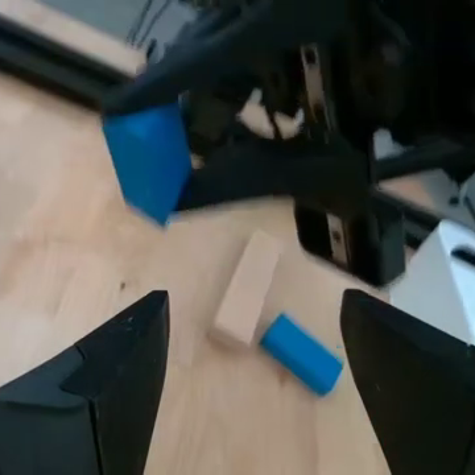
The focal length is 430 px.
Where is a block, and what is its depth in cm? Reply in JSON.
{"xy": [147, 158], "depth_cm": 12.2}
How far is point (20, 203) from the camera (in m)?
0.31
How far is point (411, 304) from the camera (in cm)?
37.4
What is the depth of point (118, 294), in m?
0.29
